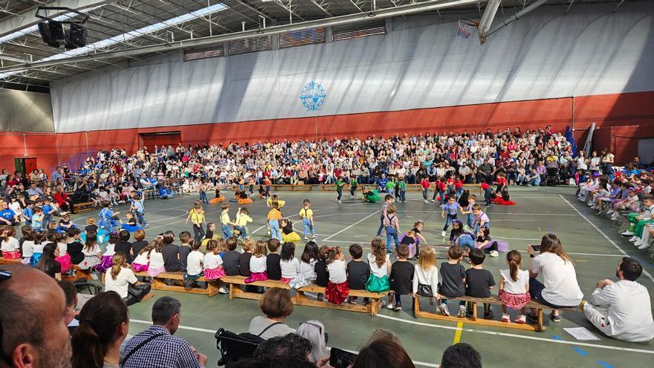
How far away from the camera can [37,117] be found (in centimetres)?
4331

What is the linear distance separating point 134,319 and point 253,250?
2581 millimetres

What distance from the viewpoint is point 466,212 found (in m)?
12.4

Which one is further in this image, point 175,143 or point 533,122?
point 175,143

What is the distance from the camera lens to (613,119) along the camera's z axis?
86.3 feet

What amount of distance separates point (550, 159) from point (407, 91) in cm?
1172

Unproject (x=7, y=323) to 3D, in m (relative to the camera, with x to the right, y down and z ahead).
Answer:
(-1.12, 0.49, 1.37)

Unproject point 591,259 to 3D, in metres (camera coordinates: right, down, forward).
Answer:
(6.76, 1.91, 9.95)

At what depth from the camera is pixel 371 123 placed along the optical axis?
32062 mm

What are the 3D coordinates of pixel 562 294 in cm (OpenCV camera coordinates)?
(381, 178, 632)

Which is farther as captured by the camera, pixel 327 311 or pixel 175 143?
pixel 175 143

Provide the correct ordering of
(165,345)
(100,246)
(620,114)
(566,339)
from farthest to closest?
1. (620,114)
2. (100,246)
3. (566,339)
4. (165,345)

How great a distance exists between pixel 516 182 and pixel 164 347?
24.6m

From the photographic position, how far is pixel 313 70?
33.5 metres

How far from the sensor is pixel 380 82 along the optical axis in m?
31.4

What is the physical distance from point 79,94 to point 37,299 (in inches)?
1978

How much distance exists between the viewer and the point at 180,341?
314cm

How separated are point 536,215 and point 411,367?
1520cm

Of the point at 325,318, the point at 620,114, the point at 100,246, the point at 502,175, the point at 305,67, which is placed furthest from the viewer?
the point at 305,67

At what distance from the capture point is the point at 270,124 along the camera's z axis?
116 feet

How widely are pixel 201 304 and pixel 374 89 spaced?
26.4 meters

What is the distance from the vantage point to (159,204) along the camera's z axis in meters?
24.1

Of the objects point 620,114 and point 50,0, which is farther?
point 620,114
